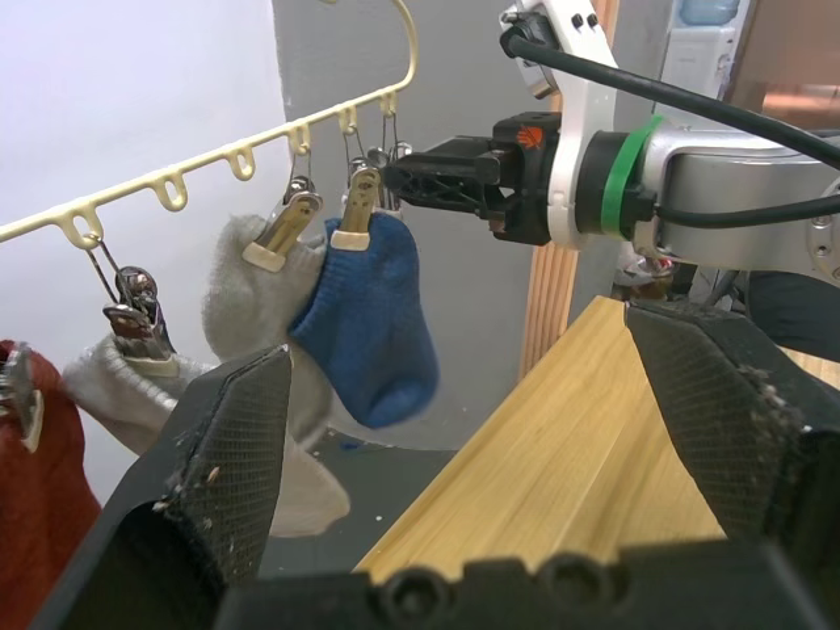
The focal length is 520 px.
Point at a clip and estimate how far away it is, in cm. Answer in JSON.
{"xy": [351, 236], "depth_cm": 25.5}
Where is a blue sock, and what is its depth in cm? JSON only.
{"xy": [362, 328], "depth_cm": 28.5}
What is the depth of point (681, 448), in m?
0.090
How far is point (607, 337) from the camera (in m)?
0.565
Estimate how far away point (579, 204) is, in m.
0.227
